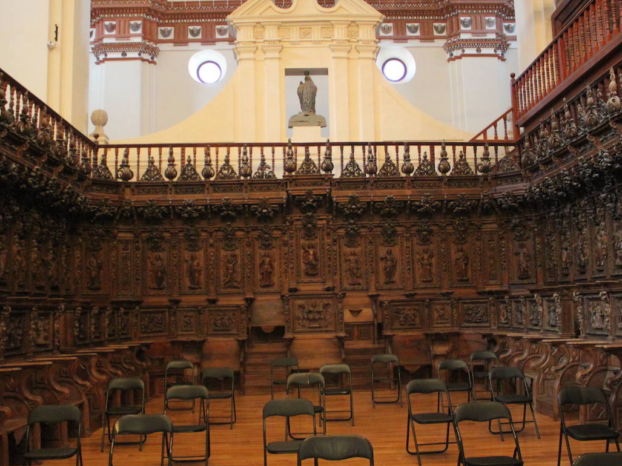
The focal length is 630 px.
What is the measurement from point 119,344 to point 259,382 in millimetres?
2732

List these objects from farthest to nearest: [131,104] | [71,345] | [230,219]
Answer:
[131,104], [230,219], [71,345]

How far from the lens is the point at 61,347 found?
9.18 metres

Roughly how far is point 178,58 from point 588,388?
2010cm

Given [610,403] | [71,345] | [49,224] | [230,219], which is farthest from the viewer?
[230,219]

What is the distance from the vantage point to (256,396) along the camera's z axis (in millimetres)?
11114

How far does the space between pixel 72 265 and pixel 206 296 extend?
108 inches

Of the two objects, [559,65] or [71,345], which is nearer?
[71,345]

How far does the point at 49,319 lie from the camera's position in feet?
28.9

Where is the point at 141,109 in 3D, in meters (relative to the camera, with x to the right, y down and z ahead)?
(-5.90, -4.30, 21.86)

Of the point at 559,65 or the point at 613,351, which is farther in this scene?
the point at 559,65

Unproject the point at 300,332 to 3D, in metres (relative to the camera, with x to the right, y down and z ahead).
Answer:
(-0.21, 1.89, 11.79)

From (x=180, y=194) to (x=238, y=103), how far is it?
3843 millimetres

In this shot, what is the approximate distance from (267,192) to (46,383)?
22.5 ft

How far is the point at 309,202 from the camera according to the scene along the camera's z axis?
13.2m

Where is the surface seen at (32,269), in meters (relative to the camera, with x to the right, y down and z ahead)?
(-4.65, 0.61, 10.41)

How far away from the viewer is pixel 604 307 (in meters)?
8.28

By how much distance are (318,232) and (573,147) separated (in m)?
5.31

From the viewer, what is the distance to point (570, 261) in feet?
37.8

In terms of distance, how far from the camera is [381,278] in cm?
1348

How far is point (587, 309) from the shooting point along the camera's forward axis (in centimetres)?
873

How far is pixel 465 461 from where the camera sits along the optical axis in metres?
4.68

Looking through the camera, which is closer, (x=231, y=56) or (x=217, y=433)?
(x=217, y=433)
